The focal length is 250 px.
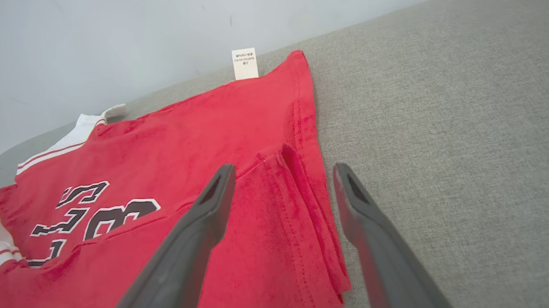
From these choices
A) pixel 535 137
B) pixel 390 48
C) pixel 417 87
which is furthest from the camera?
pixel 390 48

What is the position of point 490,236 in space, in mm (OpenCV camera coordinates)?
(108, 42, 115)

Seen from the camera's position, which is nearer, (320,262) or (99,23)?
(320,262)

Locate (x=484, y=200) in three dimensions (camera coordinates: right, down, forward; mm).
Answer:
(113, 25, 124)

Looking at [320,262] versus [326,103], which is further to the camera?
[326,103]

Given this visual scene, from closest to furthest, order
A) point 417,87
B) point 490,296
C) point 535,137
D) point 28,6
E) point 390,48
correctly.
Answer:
point 490,296 < point 535,137 < point 417,87 < point 390,48 < point 28,6

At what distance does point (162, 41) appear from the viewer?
0.44m

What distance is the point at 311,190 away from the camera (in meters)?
0.15

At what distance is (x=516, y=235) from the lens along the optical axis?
4.40 inches

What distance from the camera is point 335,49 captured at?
0.23 meters

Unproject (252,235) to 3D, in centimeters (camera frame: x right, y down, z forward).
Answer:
(-1.2, 4.7, 14.5)

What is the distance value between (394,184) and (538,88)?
0.405 feet

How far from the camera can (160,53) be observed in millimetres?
457

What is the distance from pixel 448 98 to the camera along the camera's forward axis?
0.530 feet

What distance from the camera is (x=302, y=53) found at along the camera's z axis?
0.23 meters

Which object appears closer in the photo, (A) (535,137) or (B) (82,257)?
(A) (535,137)

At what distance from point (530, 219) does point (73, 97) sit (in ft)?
2.41

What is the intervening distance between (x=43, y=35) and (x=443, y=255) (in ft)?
2.08

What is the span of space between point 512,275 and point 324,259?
3.48 inches

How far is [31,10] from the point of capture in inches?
15.50

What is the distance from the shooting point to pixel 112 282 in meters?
0.17

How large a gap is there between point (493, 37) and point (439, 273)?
0.641 feet

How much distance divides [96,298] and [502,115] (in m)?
0.29
